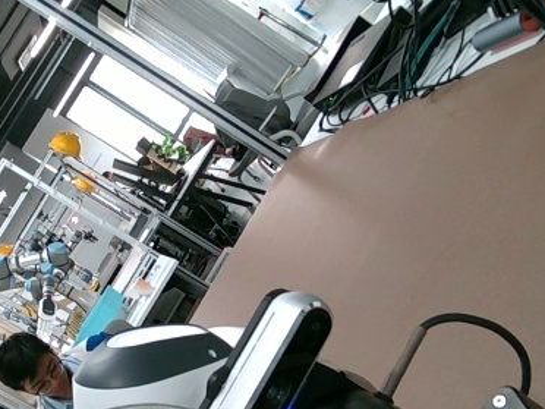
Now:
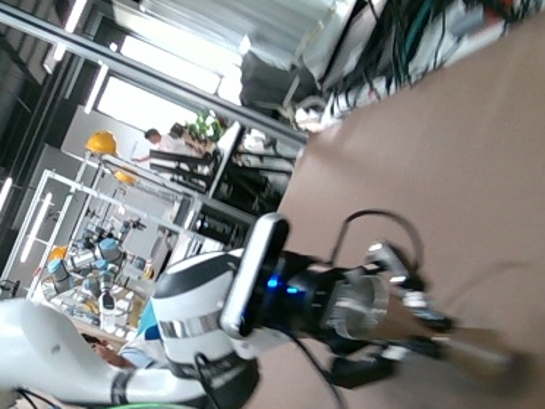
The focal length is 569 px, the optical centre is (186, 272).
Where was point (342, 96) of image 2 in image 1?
[333, 111]
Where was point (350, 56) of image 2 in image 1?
[349, 70]
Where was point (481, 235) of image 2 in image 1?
[516, 245]
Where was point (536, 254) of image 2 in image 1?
out of view
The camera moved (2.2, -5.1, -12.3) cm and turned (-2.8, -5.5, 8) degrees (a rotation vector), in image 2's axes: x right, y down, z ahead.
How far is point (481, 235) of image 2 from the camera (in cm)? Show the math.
Same point in image 1: (516, 245)
Lens distortion: small
Corrected for the turn = (516, 245) rotated by (2.8, 5.5, -8) degrees = (586, 162)
Parallax in x = 586 - 481 = 105 px
Pixels from centre = 586 - 186 = 400 px
Depth = (focal length * move right - pixels from centre * move ahead) / parallax = (569 * 2.2 - 400 * (-12.3)) / 105 = (1251.8 - (-4920)) / 105 = 6171.8 / 105 = 58.8 cm
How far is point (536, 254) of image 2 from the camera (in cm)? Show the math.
Same point in image 1: out of view, so can't triangulate
Depth: about 49.3 cm
